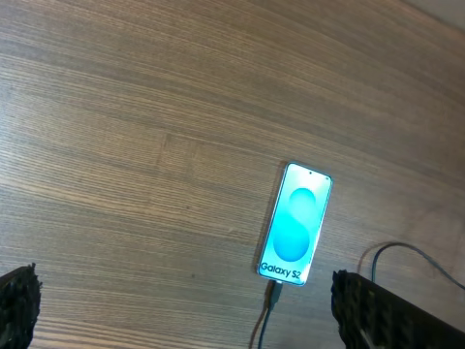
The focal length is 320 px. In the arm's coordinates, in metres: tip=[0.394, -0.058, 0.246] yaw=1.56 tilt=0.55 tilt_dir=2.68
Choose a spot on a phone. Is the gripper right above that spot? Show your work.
Phone: at (294, 229)
Where the gripper would land: (129, 214)
Gap right in the picture ≈ 0.203 m
Gap up in the picture ≈ -0.021 m
Picture right, in the arm's axes = (cos(yaw), sin(yaw)) = (cos(1.56), sin(1.56)) = (0.011, 1.000)
Picture up, in the arm's axes = (-sin(yaw), cos(yaw)) = (-1.000, 0.011)
Move = gap right · picture right + gap up · picture up = 0.203 · (0.011, 1.000) + (-0.021) · (-1.000, 0.011) = (0.023, 0.203) m
New position = tip + move = (0.394, -0.058) + (0.023, 0.203) = (0.417, 0.145) m
Distance to move = √(0.023² + 0.203²) = 0.204 m
Lined up (within 0.02 m)? 0.204 ≥ 0.02, so no
